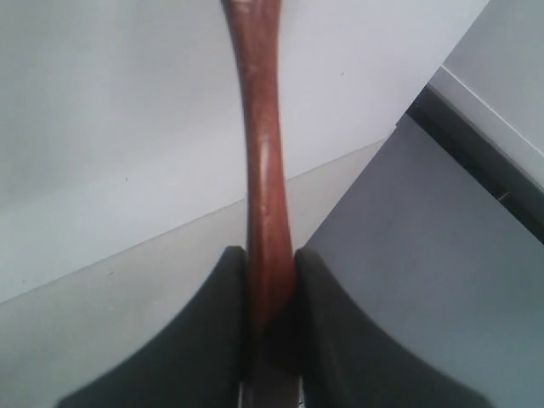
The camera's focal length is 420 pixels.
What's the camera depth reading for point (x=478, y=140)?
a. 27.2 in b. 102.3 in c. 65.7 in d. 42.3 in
d
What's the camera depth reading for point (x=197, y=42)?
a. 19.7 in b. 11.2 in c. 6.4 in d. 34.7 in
b
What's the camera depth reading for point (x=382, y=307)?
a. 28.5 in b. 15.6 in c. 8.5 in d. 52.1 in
d
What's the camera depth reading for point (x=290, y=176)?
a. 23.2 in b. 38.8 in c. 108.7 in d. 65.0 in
a
